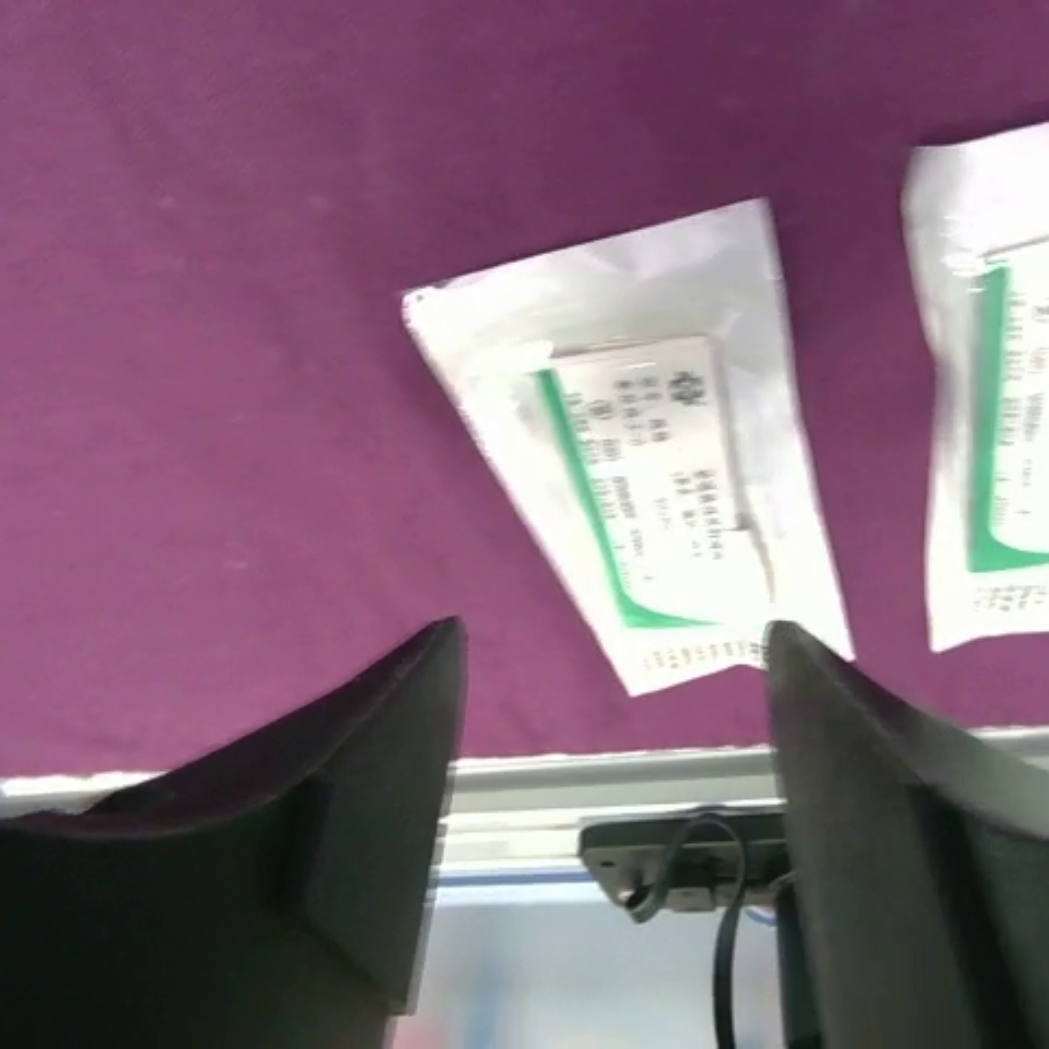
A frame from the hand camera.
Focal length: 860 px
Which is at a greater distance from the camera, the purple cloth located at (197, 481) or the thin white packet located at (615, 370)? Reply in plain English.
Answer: My answer is the purple cloth.
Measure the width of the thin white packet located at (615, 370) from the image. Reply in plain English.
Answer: Something like 0.060 m.
